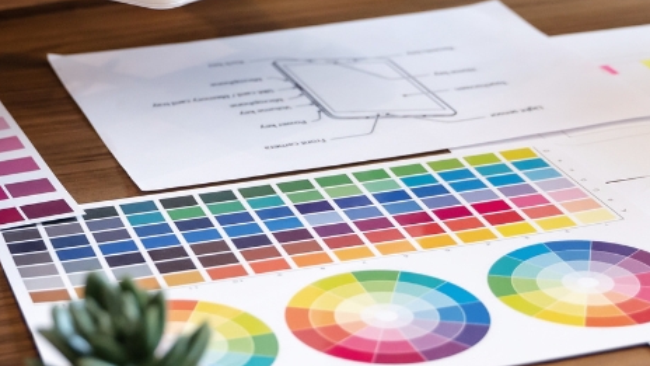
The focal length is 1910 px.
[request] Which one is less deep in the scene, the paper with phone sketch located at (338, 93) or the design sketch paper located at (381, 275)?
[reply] The paper with phone sketch located at (338, 93) and the design sketch paper located at (381, 275) differ in depth, and the closer of them is the design sketch paper.
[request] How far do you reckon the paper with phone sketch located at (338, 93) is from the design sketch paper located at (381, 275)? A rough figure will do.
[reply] The distance from the paper with phone sketch located at (338, 93) to the design sketch paper located at (381, 275) is 17 centimetres.
